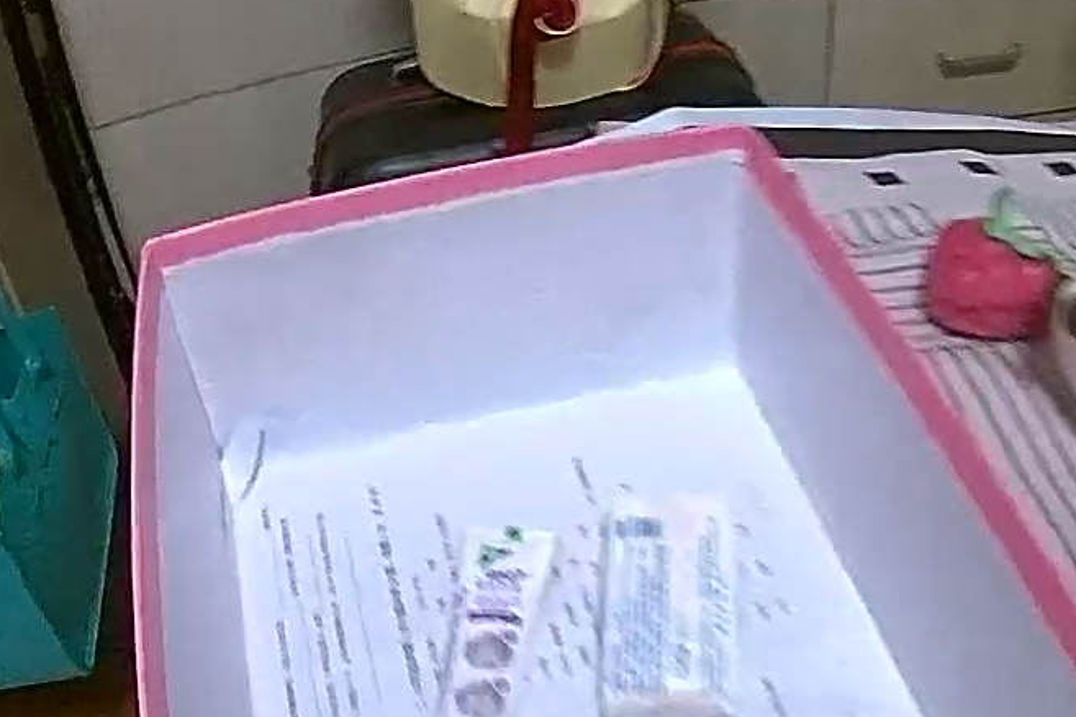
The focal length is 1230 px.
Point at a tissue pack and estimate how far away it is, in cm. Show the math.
Location: (667, 609)
Edge pixels: (598, 609), (734, 609)
Size in the image = 734 - 598 = 136 px
Real size ~ 4.0 cm
Depth = focal length * real size / size in the image = 1230 * 4.0 / 136 = 36.2 cm
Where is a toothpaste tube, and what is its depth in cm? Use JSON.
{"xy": [495, 626], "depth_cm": 37.7}
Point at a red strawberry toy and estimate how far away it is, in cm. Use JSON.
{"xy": [986, 277], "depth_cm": 47.7}
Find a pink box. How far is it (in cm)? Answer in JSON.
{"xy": [151, 527], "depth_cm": 27.9}
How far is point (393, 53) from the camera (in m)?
0.994
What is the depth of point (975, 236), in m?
0.487
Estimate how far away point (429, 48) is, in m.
0.853
